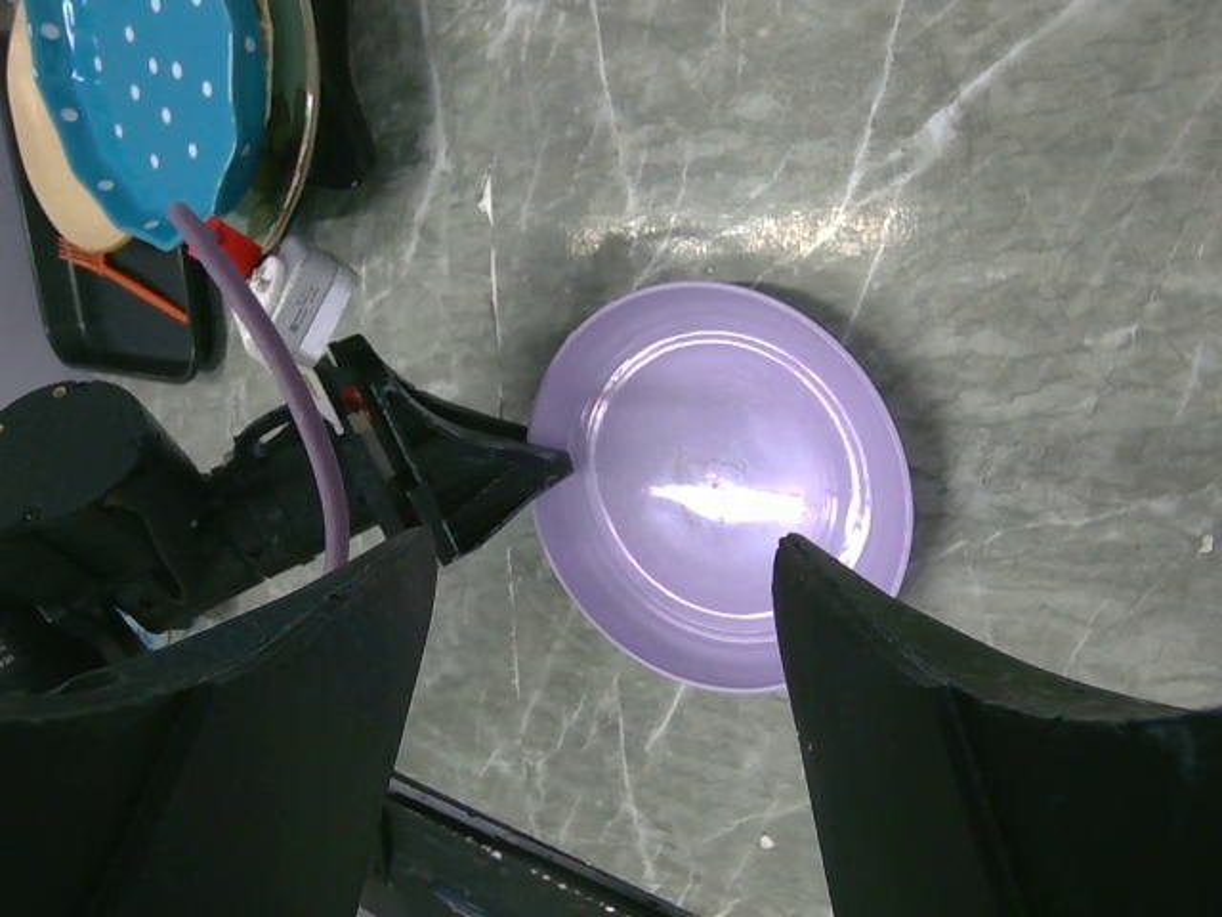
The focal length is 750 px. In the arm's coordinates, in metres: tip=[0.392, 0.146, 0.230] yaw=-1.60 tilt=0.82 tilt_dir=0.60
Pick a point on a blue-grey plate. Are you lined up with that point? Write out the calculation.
Blue-grey plate: pixel (149, 85)
Spot straight below the gripper: (865, 406)
Error right in the image ≈ -0.383 m
Error up in the image ≈ 0.155 m
Image right, in the arm's axes = (cos(yaw), sin(yaw)) = (cos(-1.60), sin(-1.60)) = (-0.029, -1.000)
Image up, in the arm's axes = (-sin(yaw), cos(yaw)) = (1.000, -0.029)
Move = error right * image right + error up * image up = -0.383 * (-0.029, -1.000) + 0.155 * (1.000, -0.029) = (0.166, 0.379) m
Target = tip + move = (0.392, 0.146) + (0.166, 0.379) = (0.558, 0.525) m
Distance to move = sqrt(0.166^2 + 0.379^2) = 0.414 m
Lined up (within 0.02 m)? 0.414 >= 0.02, so no
